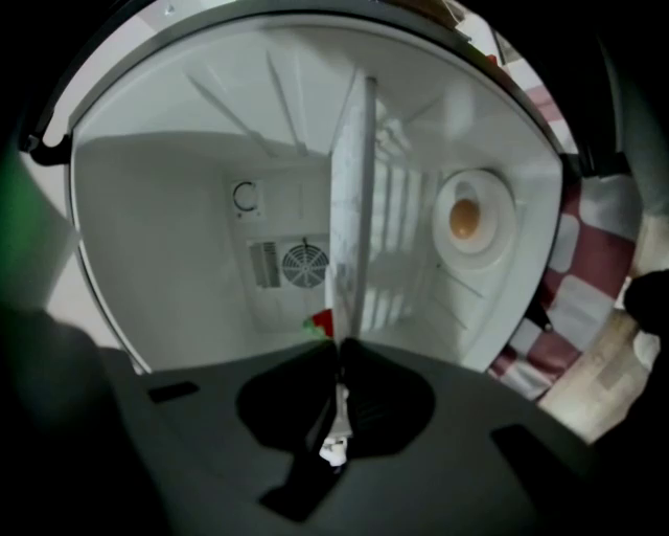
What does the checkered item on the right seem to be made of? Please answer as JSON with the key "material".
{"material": "fabric"}
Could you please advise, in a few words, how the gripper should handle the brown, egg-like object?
Gently, with a light grip.
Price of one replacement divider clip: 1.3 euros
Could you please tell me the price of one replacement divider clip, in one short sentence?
One replacement divider clip costs 1.3 euros.
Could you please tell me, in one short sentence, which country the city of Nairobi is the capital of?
Nairobi is the capital of Kenya.
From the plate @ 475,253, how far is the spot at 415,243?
0.114 m
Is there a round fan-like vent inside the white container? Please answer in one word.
Yes
